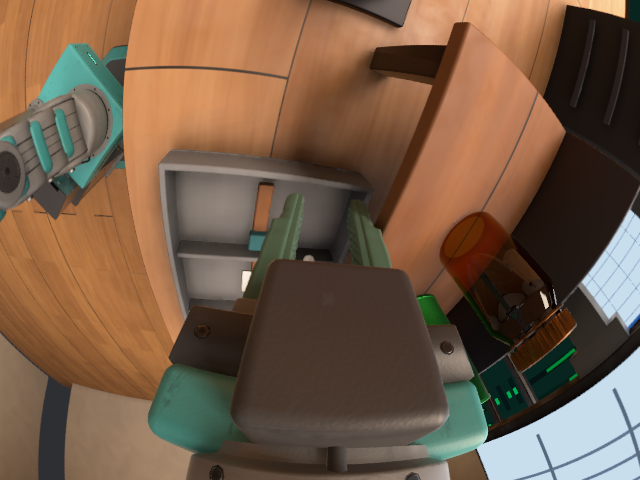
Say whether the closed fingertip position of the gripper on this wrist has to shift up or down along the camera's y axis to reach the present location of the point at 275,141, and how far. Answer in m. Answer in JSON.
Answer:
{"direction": "up", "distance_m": 0.062}

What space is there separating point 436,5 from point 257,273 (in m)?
0.262

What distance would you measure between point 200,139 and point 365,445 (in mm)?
216

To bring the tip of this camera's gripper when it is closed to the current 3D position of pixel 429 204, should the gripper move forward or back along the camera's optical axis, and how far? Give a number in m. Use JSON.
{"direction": "back", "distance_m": 0.040}

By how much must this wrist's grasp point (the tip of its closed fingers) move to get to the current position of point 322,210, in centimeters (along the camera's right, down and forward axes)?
(-0.2, -0.8, 8.0)

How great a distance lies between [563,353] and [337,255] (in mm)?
2892

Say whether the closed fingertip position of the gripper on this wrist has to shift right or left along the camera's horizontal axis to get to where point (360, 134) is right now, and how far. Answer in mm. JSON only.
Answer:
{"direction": "right", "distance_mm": 33}

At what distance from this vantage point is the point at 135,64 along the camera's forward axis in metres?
0.116

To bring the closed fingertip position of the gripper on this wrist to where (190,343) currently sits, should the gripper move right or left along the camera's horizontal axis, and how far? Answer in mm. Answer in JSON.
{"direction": "left", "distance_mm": 37}

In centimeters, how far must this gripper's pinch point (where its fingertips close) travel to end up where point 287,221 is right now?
4.7

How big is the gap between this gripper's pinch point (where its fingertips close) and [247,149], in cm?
9.0

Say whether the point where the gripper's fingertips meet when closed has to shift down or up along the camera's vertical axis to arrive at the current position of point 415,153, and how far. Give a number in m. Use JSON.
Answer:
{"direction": "up", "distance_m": 0.020}

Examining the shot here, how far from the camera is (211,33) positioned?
0.122 meters

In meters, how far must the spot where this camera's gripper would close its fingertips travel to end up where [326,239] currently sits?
0.108

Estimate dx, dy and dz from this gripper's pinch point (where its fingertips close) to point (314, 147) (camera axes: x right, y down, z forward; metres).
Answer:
(-0.009, -0.060, 0.038)

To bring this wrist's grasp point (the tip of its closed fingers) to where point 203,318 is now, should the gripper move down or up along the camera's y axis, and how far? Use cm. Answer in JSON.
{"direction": "down", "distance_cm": 4.4}

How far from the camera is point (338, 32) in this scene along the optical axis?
14.2cm

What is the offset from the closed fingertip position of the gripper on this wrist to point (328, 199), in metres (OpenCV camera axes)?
(0.004, -0.018, 0.073)

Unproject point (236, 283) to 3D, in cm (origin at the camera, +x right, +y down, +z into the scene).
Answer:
(-10.4, 5.4, 28.6)

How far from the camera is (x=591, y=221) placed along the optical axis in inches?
3.83
